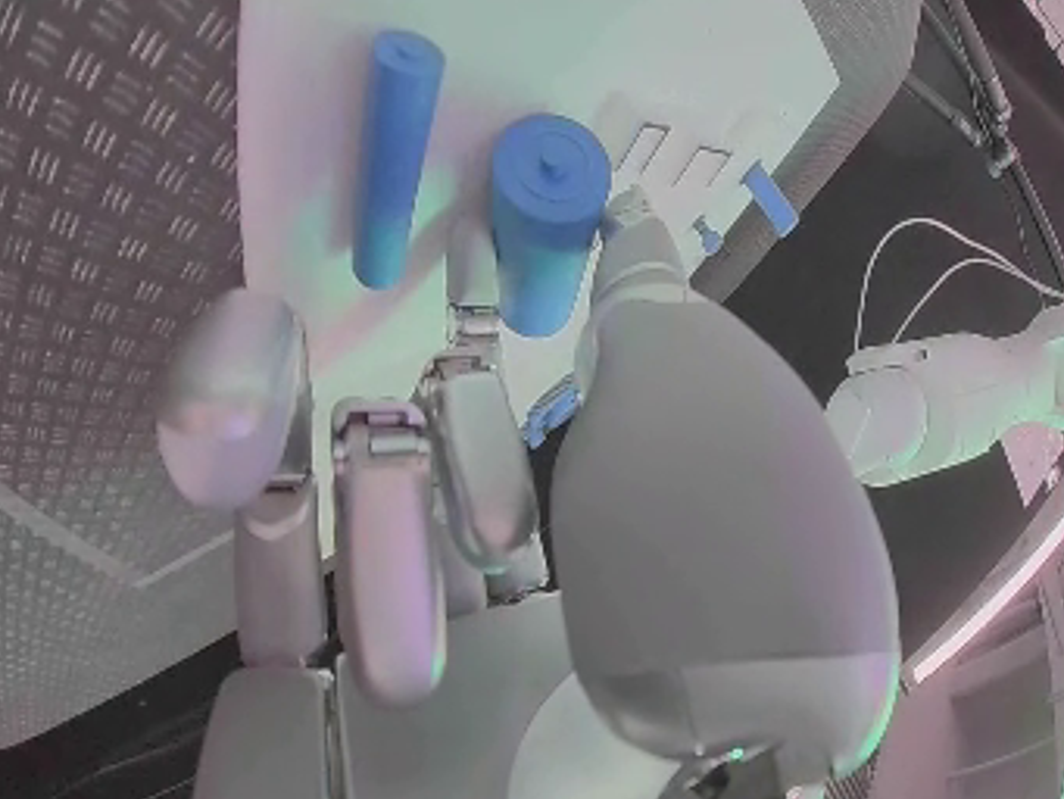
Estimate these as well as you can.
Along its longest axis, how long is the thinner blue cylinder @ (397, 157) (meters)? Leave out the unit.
0.048
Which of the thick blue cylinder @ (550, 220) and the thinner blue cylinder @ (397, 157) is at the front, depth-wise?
thinner blue cylinder
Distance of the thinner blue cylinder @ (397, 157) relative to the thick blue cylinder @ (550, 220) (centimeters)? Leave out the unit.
4.5
